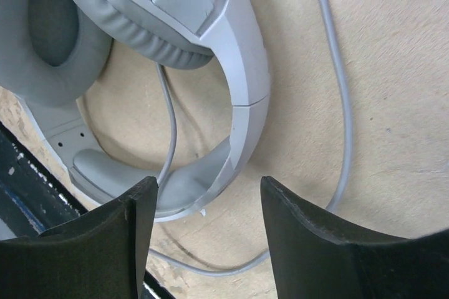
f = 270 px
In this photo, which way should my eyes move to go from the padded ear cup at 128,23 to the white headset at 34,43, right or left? Left
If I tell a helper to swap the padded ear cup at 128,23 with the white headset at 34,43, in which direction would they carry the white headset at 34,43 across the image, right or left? Right
